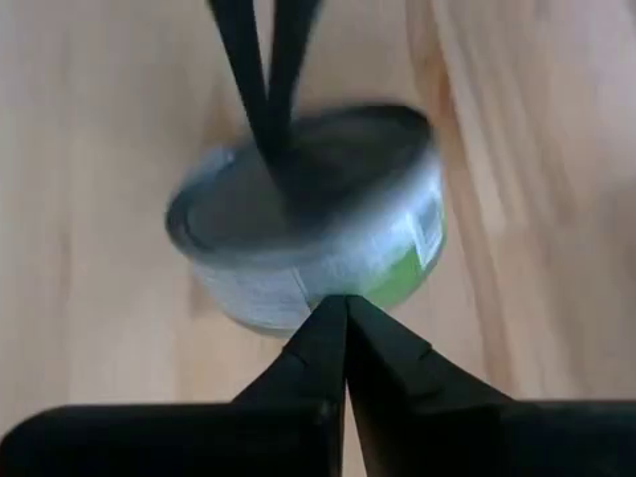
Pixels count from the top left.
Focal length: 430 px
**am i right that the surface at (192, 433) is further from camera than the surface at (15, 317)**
Nope.

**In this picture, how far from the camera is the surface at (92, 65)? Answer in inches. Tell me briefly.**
Close to 8.0 inches.

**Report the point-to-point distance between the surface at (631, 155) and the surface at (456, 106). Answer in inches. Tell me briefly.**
3.0 inches or so.

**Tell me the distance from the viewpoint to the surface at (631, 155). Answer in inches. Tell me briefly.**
It's about 7.3 inches away.

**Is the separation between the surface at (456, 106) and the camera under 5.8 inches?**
Nope.

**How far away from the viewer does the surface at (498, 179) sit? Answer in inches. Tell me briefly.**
That's 7.2 inches.

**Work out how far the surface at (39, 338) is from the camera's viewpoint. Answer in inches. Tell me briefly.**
Close to 6.8 inches.

